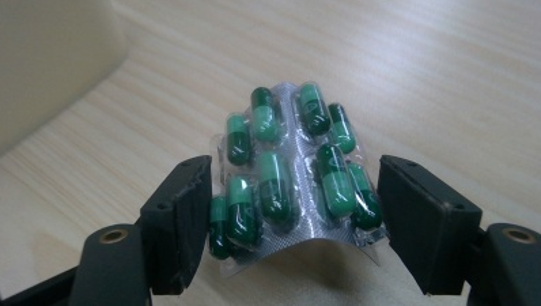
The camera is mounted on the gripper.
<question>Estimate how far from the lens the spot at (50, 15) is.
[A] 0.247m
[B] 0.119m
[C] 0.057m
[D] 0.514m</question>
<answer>[B]</answer>
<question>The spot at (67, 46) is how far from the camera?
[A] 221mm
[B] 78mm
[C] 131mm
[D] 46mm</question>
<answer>[C]</answer>
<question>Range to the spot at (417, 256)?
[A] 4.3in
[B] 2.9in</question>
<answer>[B]</answer>
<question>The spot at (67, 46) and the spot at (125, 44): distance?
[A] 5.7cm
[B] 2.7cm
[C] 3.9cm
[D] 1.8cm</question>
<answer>[C]</answer>
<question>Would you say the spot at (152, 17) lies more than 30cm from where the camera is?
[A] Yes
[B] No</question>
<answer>[B]</answer>
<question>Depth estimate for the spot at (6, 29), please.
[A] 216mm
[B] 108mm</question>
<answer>[B]</answer>
